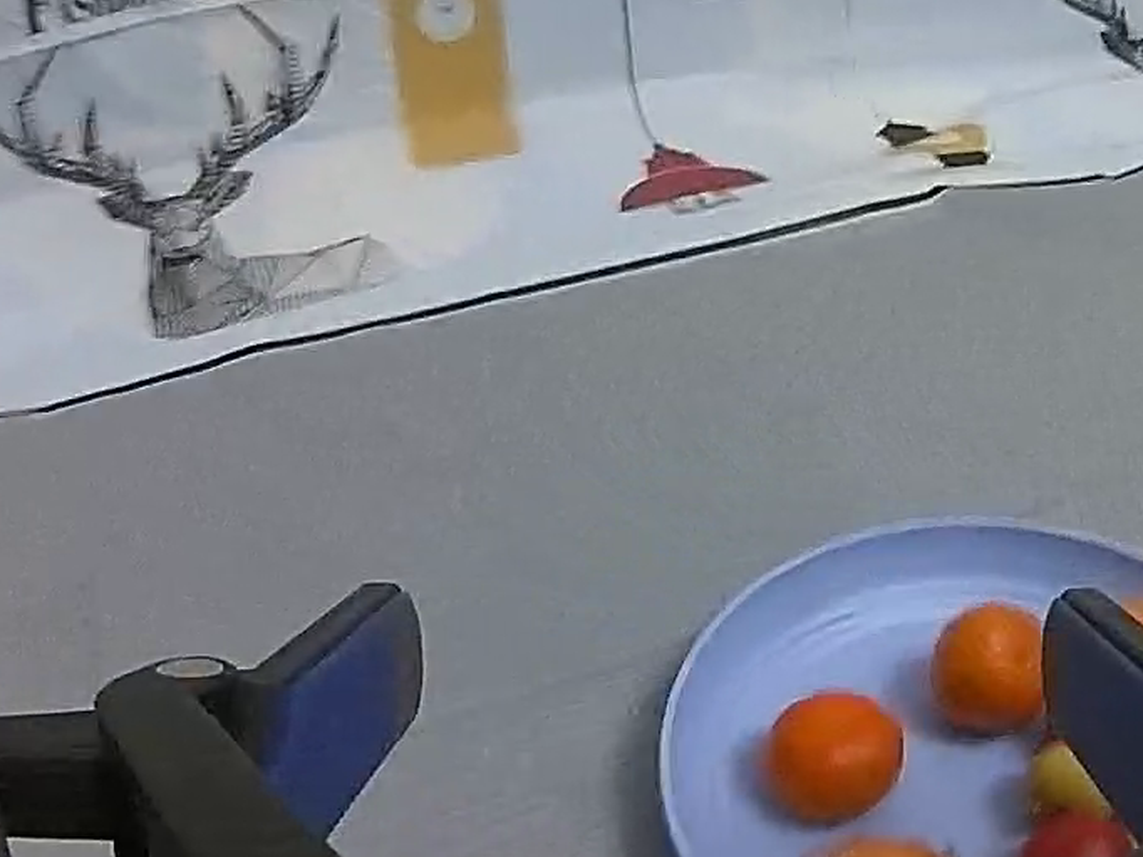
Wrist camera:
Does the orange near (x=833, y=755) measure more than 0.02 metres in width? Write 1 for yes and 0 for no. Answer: 1
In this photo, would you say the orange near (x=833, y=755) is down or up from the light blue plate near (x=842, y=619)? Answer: down
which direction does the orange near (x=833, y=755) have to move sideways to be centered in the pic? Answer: left
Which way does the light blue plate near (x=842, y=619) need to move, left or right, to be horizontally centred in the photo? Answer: left
